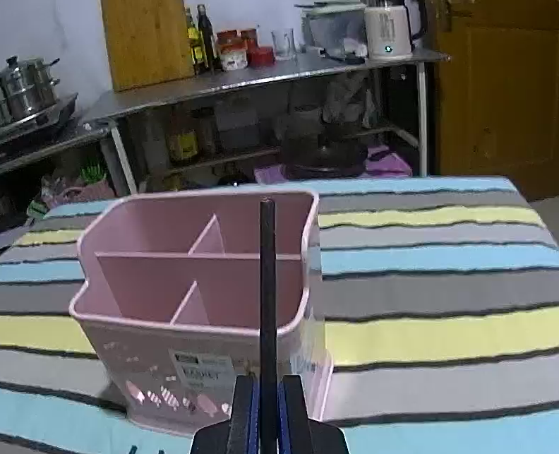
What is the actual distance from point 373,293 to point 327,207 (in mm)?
184

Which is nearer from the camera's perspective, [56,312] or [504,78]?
[56,312]

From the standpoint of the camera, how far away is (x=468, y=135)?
62.02 inches

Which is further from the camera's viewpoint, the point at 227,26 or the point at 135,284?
the point at 227,26

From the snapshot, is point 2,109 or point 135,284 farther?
point 2,109

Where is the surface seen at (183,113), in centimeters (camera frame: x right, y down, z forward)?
(-35.2, -43.1, 156.7)

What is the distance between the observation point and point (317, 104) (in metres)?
1.68

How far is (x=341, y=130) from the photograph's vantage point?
165.6 cm

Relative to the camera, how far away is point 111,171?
127.6 cm

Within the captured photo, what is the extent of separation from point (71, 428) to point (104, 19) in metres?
1.57

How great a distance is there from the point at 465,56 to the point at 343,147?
589 mm

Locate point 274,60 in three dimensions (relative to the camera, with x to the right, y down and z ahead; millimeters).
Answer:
(-16, -621, 1535)

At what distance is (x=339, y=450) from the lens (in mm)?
83

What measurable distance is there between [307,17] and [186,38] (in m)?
0.45

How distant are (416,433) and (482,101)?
158.0 cm

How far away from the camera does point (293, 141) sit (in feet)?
5.29

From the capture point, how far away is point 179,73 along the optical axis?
152.3 cm

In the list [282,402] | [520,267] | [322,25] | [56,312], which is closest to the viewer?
[282,402]

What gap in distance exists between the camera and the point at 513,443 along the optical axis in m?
0.22

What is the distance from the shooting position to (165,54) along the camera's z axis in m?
1.49

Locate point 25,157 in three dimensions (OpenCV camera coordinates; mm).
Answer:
(-763, -233, 1147)

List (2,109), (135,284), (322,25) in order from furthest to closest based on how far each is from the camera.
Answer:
(322,25)
(2,109)
(135,284)

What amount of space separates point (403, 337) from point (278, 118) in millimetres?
1449
